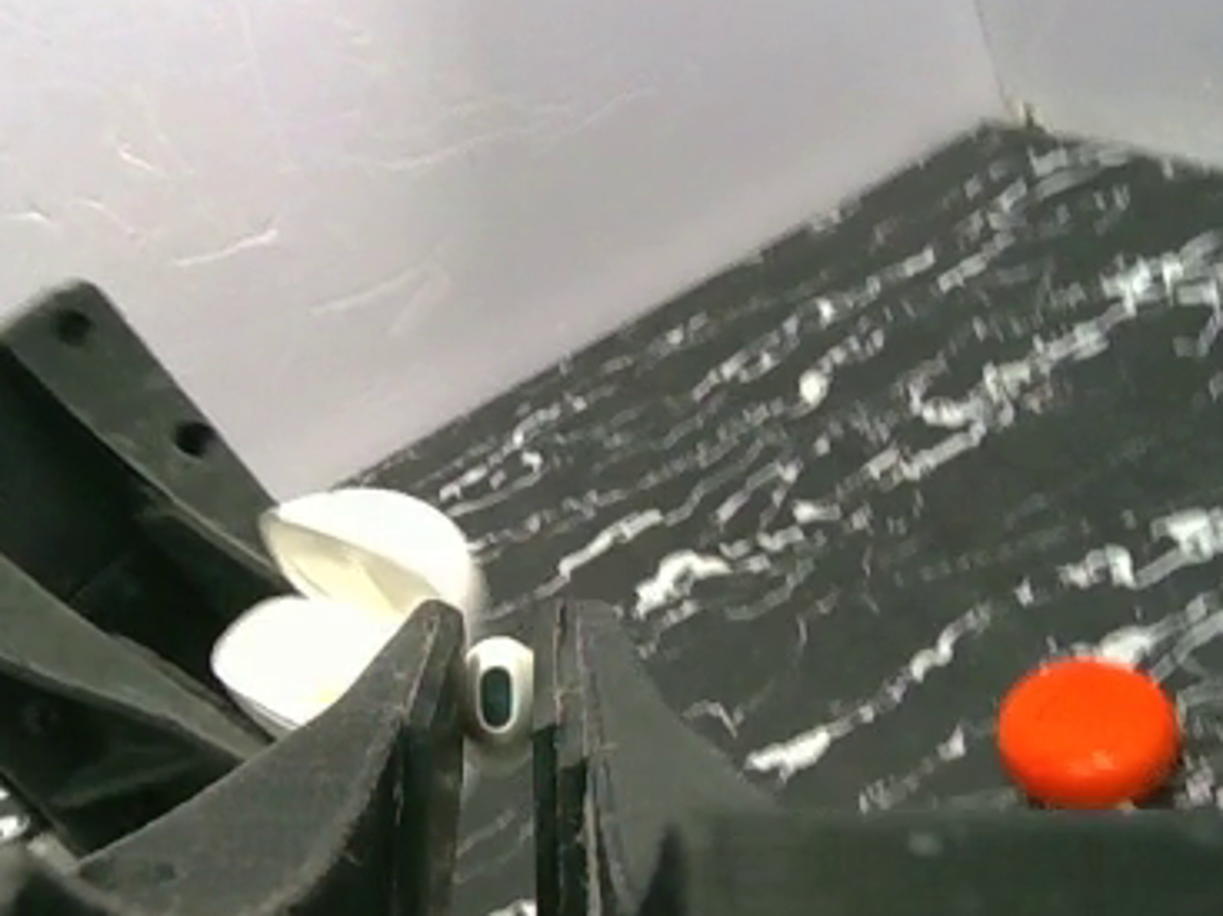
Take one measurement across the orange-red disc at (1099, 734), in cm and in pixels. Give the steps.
Actual span ≈ 4.8 cm
Opposite edges: (998, 734), (1178, 734)
Span in pixels = 1178 − 998 = 180 px
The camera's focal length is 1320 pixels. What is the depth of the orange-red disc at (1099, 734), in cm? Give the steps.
Distance = focal length × actual span ÷ span in pixels = 1320 × 4.8 ÷ 180 = 35.2 cm
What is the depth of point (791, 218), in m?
0.810
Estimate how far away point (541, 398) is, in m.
0.748
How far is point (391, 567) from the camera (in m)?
0.204
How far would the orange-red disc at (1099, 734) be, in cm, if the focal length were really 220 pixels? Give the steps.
Distance = focal length × actual span ÷ span in pixels = 220 × 4.8 ÷ 180 = 5.9 cm
